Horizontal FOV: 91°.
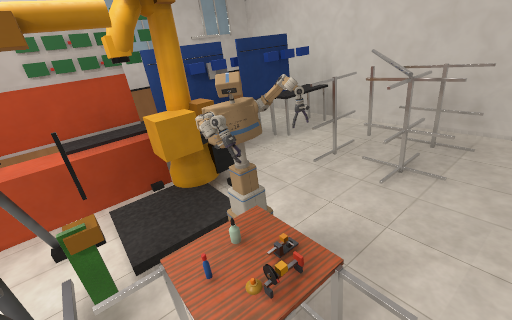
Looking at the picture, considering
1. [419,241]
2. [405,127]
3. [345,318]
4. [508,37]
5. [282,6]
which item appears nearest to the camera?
[345,318]

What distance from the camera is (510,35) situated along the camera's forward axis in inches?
142.30

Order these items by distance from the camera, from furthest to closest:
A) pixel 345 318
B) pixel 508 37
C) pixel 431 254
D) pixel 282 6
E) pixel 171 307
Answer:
pixel 282 6
pixel 508 37
pixel 431 254
pixel 171 307
pixel 345 318

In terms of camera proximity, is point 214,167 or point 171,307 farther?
point 214,167

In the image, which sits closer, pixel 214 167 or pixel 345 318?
pixel 345 318

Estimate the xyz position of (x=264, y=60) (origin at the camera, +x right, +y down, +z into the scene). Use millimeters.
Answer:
(178, -2087, 5250)

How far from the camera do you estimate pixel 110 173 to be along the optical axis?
3592 millimetres

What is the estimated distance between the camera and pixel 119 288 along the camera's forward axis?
2319 mm

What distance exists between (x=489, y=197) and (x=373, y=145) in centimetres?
188.8

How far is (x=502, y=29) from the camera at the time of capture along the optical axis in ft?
11.993

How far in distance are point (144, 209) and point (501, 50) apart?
563.4 cm

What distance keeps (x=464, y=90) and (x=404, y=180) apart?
7.549ft

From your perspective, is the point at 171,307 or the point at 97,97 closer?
the point at 171,307

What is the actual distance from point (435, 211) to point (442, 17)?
3.431 meters

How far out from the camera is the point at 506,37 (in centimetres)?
365.2

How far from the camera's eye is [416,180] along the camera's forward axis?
330.8 centimetres

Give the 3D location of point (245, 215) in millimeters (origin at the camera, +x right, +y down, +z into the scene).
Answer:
(-78, 414, 1867)

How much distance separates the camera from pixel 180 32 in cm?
672.6

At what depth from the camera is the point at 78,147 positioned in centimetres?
361.8

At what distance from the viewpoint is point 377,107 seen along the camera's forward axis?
5.522 meters

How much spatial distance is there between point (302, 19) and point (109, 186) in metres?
5.725

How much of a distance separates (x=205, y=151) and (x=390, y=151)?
9.964 feet

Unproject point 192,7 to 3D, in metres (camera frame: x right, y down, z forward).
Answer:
(-1.713, -4.114, 6.754)
